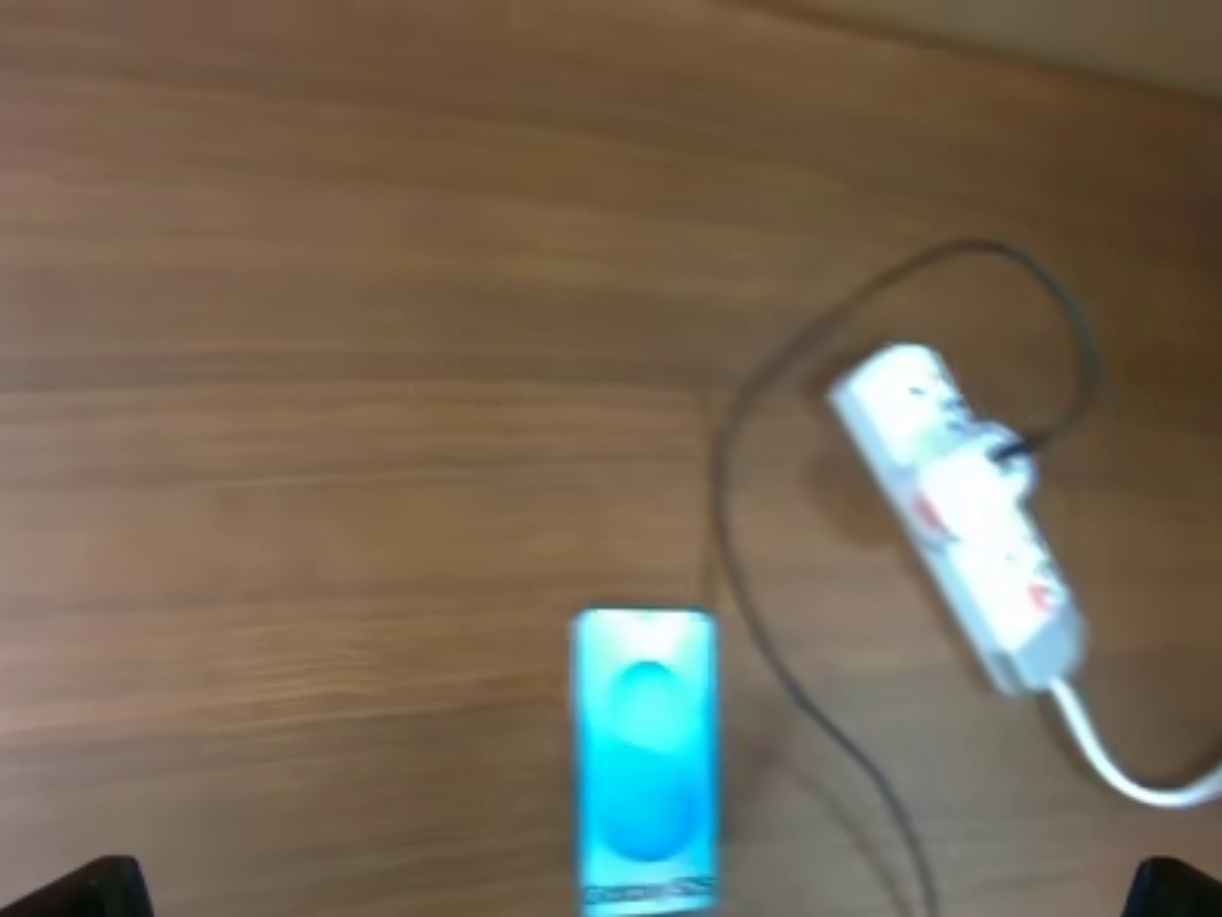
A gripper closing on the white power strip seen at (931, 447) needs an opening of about 7 cm.
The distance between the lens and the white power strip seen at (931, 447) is 54 cm.
